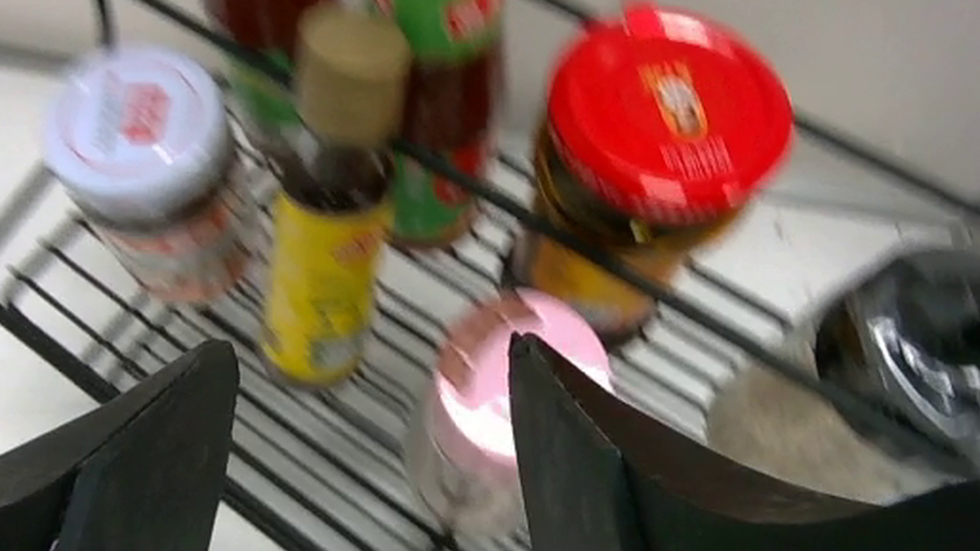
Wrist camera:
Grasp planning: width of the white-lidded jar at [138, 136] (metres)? roughly 0.059 metres
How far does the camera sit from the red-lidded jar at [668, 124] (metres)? roughly 0.196 metres
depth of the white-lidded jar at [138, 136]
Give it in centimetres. roughly 24.6 centimetres
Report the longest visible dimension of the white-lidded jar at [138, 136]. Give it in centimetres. roughly 10.0 centimetres
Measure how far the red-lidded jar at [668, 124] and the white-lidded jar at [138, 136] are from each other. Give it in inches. roughly 6.4 inches
